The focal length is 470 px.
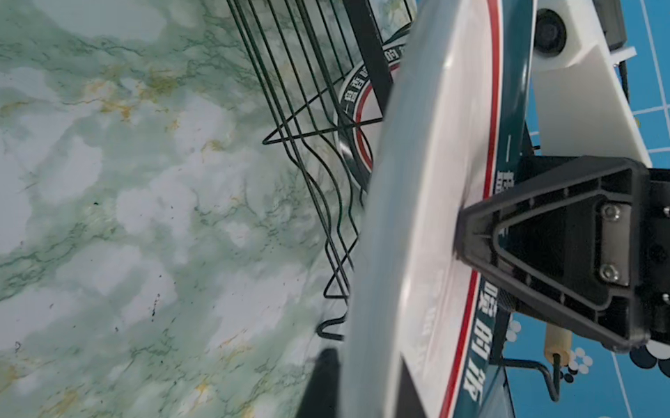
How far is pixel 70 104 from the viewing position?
27.0 centimetres

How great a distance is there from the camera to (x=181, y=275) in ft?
1.08

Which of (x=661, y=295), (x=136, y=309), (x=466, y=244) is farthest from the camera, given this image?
(x=136, y=309)

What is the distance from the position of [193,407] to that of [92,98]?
0.20m

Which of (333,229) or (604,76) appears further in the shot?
(333,229)

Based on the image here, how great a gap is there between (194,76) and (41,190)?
0.434ft

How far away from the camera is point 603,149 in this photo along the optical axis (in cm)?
21.1

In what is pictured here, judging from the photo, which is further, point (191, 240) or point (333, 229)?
point (333, 229)

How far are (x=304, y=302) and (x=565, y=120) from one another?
28.4 cm

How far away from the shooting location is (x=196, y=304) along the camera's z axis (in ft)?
1.12

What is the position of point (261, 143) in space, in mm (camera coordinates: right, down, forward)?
(-62, -56, 403)

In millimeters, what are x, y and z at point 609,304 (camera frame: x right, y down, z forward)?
(98, 30, 172)

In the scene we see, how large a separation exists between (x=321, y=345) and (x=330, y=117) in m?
0.21

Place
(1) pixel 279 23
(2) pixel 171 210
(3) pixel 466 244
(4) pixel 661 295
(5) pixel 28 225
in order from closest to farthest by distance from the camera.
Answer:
1. (3) pixel 466 244
2. (4) pixel 661 295
3. (5) pixel 28 225
4. (2) pixel 171 210
5. (1) pixel 279 23

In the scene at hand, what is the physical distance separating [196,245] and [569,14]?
0.885 ft

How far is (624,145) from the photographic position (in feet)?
0.67

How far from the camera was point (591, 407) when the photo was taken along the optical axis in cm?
80.3

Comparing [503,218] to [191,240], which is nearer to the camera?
[503,218]

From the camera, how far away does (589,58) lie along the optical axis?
19.2cm

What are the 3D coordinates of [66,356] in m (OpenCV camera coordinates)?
(-0.140, 0.069, 0.269)

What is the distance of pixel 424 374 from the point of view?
143 millimetres

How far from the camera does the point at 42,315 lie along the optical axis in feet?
0.85

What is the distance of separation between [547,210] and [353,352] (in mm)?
113
